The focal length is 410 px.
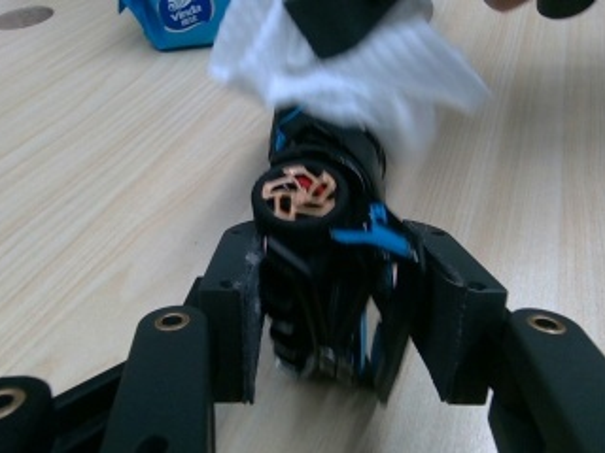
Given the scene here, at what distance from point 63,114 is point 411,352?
9.06 inches

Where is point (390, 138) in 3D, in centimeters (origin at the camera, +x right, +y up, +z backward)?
(2.7, 2.7, -12.5)

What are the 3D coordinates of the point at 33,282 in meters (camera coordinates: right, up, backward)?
(-0.105, -0.022, -0.157)

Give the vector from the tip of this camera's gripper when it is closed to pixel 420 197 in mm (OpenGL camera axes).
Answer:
(44, 20, -69)

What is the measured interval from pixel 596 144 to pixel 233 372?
215 millimetres

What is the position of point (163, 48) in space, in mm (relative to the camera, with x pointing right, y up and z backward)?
(-95, 123, -279)

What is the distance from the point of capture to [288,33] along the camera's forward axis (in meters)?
0.12

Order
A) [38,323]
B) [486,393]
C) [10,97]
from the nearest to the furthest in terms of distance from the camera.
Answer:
[486,393] < [38,323] < [10,97]

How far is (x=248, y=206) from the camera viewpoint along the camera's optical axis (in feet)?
0.60

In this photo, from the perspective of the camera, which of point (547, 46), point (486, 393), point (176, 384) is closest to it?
point (176, 384)

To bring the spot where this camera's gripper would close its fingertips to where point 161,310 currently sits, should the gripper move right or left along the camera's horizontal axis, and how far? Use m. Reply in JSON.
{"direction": "left", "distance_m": 0.032}

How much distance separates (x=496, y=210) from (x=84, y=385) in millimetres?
165

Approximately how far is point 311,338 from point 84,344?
0.09 metres

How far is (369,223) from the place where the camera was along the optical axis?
85 mm

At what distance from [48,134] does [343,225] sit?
21.0 cm

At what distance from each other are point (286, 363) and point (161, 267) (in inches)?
2.89

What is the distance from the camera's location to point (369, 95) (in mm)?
117

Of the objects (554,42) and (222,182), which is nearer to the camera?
(222,182)

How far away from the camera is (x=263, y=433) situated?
0.392 feet

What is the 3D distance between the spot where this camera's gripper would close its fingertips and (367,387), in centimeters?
4.6

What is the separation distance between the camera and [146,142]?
21.5 cm

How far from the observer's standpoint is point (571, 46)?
0.27 m

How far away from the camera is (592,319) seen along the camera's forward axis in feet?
0.46

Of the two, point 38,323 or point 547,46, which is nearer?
point 38,323

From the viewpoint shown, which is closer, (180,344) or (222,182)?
(180,344)

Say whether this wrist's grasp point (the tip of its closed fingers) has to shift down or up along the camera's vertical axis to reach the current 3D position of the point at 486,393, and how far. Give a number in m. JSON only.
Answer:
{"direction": "down", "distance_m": 0.024}

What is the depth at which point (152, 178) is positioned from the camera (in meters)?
0.20
